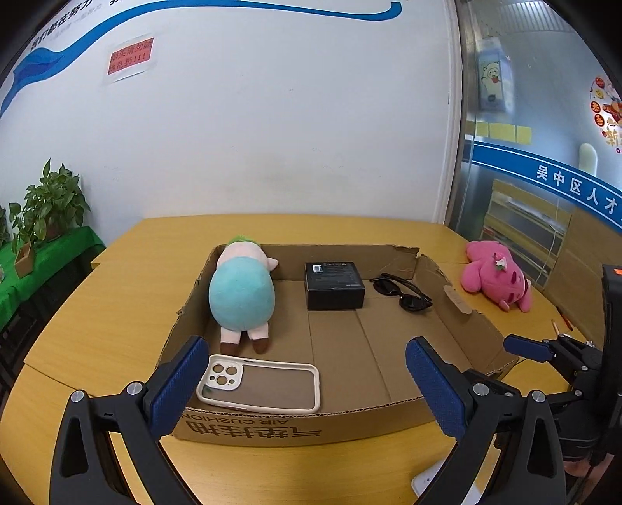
What does the black box at (333, 286) measure across, in cm? 10.0 cm
what is distance of the pink plush toy to the camera
In cm, please. 44.3 cm
Using depth, how far is the shallow cardboard box at (370, 395) from the pink plush toy at (493, 274), in cm? 43.1 cm
